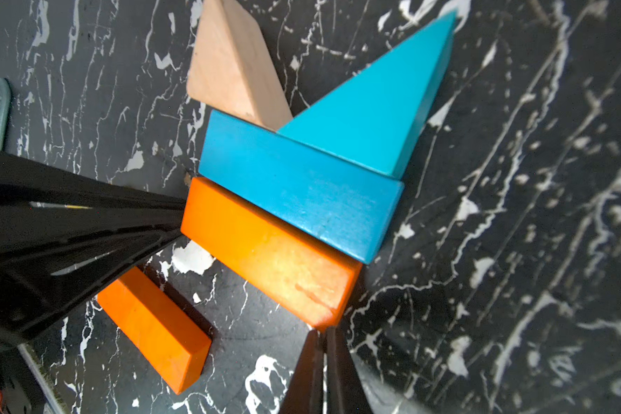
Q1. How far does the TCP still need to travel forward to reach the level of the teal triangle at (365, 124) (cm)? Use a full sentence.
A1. Along the tool axis, the teal triangle at (365, 124) sits beyond the tool tip by 0.6 centimetres.

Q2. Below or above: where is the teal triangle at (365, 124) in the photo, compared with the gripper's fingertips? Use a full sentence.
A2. The teal triangle at (365, 124) appears above the gripper's fingertips in the photo.

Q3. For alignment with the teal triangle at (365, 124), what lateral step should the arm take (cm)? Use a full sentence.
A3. In the left-right direction, the teal triangle at (365, 124) is displaced from the claw by 1.0 centimetres to the right.

